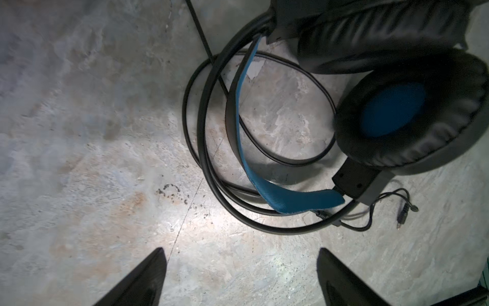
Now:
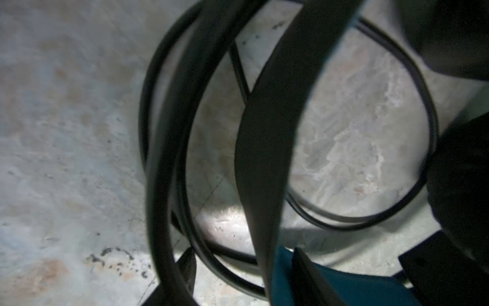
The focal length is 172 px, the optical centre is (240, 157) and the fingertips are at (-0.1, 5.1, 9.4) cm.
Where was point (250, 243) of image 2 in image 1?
[242, 178]
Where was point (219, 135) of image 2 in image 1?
[218, 117]
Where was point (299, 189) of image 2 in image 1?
[264, 143]
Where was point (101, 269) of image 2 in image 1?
[163, 198]
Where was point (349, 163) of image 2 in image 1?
[288, 126]
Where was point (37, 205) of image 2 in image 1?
[136, 160]
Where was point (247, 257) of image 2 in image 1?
[242, 188]
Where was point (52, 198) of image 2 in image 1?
[142, 156]
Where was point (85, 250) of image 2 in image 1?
[155, 186]
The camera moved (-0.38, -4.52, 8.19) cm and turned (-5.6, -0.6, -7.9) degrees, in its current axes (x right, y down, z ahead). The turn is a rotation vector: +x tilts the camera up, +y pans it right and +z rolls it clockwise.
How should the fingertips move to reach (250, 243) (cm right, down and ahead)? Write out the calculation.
Match in image 1: (242, 178)
Lens distortion: small
Corrected for the turn = (242, 178) rotated by (5.6, 0.6, 7.9) degrees = (242, 161)
Parallax in y = 161 - 243 = -82 px
Pixels from centre = 161 - 157 = 4 px
Depth = (focal length × move down - pixels from centre × move ahead) / parallax = (172 × (-4.52) - 4 × 8.19) / (-82) = (-777.44 - 32.76) / (-82) = -810.2 / (-82) = 9.9 cm
Right of the camera ≈ 0.6 cm
Down from the camera ≈ 4.6 cm
Offset = (right, down, depth) - fingertips = (0.6, 4.6, 9.9) - (-0.1, 5.1, 9.4) = (0.7, -0.5, 0.5) cm
Between the fingers? maybe
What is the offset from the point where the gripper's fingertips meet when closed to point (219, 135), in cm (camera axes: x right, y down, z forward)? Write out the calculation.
Match in image 1: (218, 117)
Lens distortion: small, but non-square pixels can throw off triangulation
Estimated depth ≈ 8.0 cm
Right of the camera = (x - centre x) × depth / focal length = (219 - 240) × 8.0 / 172 = -1.0 cm
Down from the camera = (y - centre y) × depth / focal length = (135 - 157) × 8.0 / 172 = -1.0 cm
Offset = (right, down, depth) - fingertips = (-1.0, -1.0, 8.0) - (-0.1, 5.1, 9.4) = (-0.9, -6.1, -1.4) cm
Between the fingers? no
